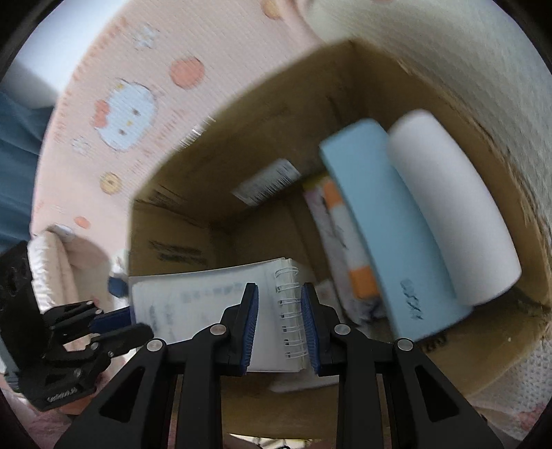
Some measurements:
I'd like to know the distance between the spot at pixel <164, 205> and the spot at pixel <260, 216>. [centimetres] I'd say 11.4 centimetres.
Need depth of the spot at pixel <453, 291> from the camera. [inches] Looks like 3.1 inches.
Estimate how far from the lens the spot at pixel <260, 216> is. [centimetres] Roughly 25.5 centimetres from the viewpoint.
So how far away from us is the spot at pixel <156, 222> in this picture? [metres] It's roughly 0.179 metres from the lens.
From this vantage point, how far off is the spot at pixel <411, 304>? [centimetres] Roughly 9.2 centimetres.
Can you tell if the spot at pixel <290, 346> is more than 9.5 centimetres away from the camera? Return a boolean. true
